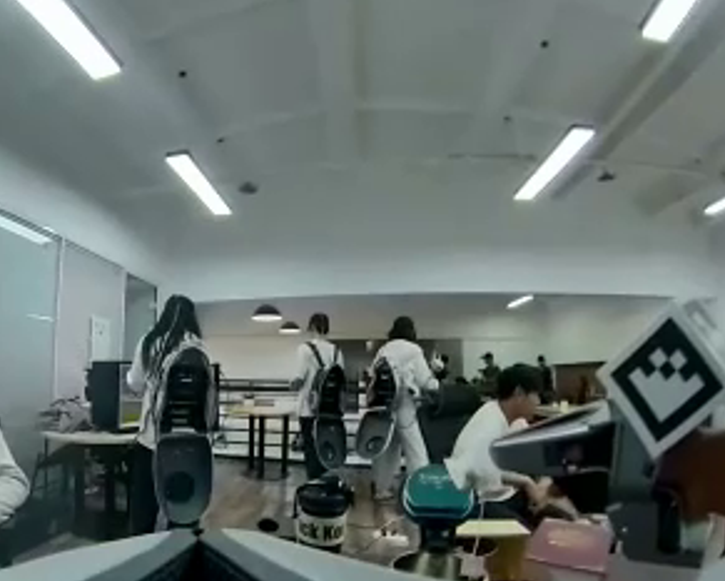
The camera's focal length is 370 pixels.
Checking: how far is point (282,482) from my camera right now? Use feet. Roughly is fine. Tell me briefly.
From the lens, point (282,482) is about 12 ft away.

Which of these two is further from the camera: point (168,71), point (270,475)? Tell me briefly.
Between point (168,71) and point (270,475), the object deeper in the scene is point (270,475).

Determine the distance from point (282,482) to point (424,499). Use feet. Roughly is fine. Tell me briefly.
Straight-line distance, point (282,482) to point (424,499): 12 ft.

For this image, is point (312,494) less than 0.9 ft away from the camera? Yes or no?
no

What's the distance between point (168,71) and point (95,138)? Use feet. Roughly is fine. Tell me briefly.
Measured point to point, point (168,71) and point (95,138) are 4 ft apart.

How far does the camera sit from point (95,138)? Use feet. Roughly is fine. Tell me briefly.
Point (95,138) lies at roughly 10 ft from the camera.

